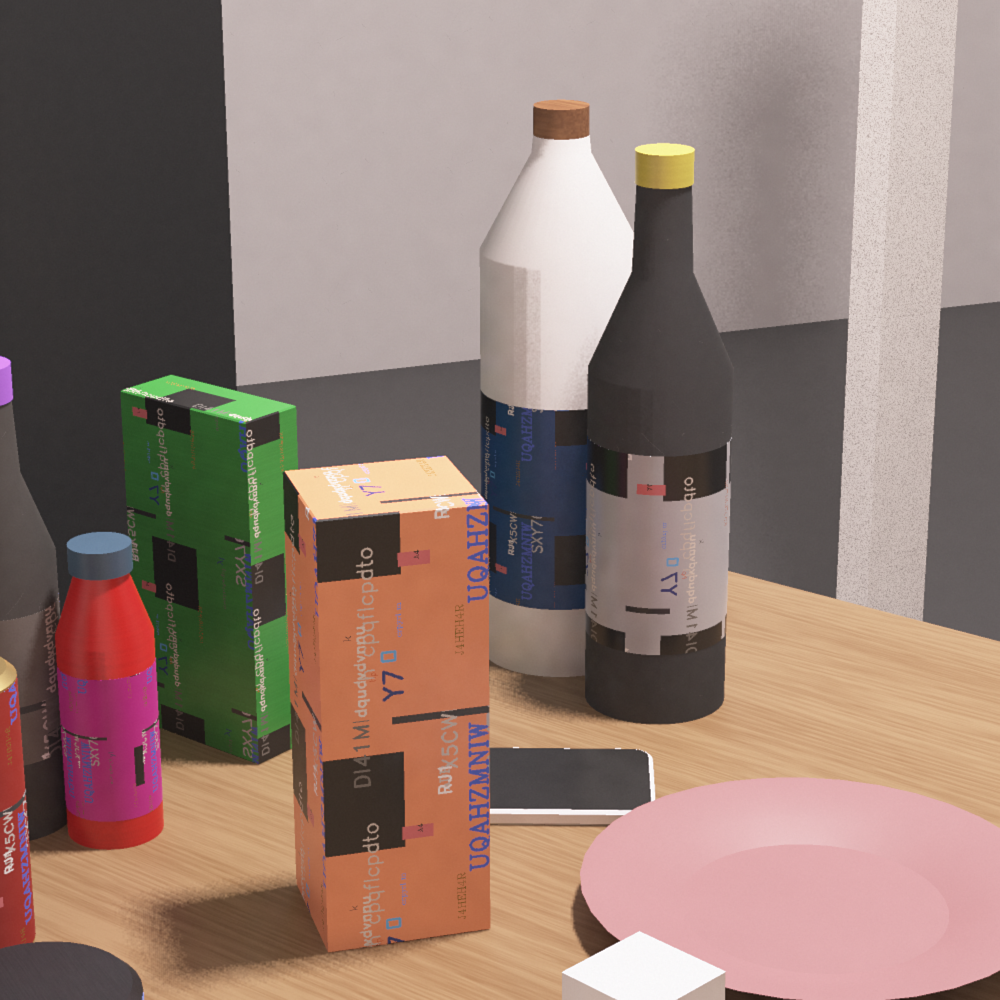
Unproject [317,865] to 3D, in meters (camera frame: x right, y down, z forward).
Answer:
(-0.081, 0.161, 1.108)

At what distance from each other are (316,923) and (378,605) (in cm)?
16.3

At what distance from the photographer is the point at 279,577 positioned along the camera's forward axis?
1.27 meters

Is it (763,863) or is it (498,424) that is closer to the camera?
(763,863)

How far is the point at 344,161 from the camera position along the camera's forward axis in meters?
4.22

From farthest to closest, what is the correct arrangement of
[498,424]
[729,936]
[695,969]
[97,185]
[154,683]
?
[97,185] > [498,424] > [154,683] > [729,936] > [695,969]

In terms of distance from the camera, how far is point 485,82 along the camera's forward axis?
14.003 feet

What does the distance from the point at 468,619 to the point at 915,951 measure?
0.805 feet

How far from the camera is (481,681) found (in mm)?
1082

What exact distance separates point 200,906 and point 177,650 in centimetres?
19.3

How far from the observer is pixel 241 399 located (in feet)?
4.13

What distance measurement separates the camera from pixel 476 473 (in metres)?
3.83

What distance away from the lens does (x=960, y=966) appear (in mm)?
1065

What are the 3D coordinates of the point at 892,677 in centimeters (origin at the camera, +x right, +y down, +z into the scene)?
(21.8, 9.8, 139.0)

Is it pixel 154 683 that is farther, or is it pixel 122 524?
pixel 122 524

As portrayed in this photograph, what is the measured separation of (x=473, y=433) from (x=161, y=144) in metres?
2.35

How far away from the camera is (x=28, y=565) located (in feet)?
3.83

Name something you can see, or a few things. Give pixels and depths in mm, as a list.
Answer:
- bottle [658, 473]: 1285 mm
